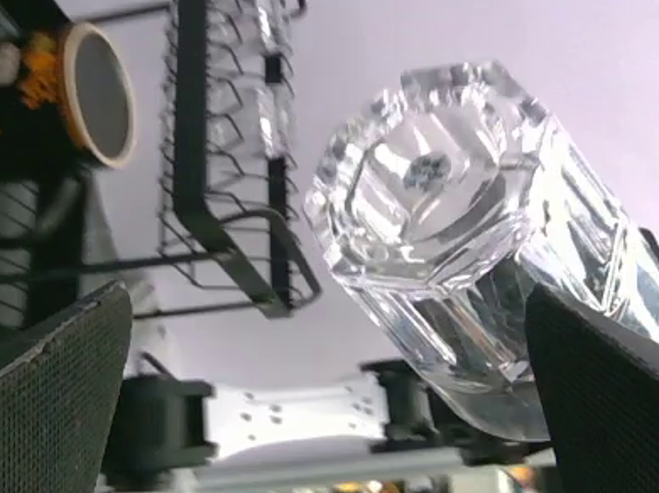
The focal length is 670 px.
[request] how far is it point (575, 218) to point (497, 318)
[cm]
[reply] Around 3.2 centimetres.
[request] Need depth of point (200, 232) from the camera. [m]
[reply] Around 0.334 metres.
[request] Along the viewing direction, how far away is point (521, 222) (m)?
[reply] 0.150 metres, roughly.
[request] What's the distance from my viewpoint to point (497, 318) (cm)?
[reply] That's 16.3 centimetres.
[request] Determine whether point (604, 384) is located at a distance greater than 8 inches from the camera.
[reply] No.
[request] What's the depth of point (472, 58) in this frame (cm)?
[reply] 72.3 centimetres.
